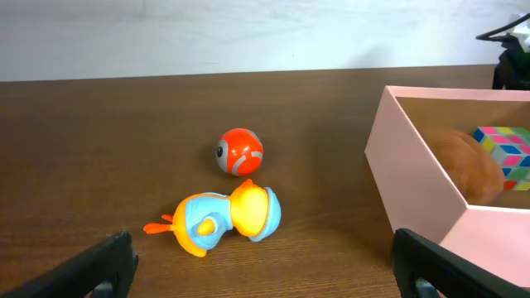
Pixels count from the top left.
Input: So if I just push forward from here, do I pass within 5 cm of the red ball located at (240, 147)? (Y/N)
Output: N
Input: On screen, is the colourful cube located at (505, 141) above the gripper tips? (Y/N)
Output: Y
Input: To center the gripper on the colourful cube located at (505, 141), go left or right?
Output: right
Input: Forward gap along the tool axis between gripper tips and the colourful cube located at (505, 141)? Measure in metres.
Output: 0.213
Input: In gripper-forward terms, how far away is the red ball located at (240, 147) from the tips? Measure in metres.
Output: 0.210
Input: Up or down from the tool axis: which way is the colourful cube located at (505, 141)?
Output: down
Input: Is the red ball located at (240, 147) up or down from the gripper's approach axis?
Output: down
